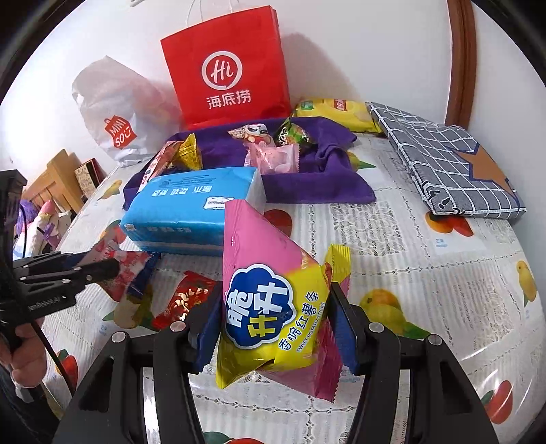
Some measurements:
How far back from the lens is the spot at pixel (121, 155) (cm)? ~41.2 cm
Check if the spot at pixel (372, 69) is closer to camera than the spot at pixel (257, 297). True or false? false
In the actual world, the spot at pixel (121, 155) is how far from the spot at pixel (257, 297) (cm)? ~56.1 cm
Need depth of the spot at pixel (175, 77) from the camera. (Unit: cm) ~30.7 cm
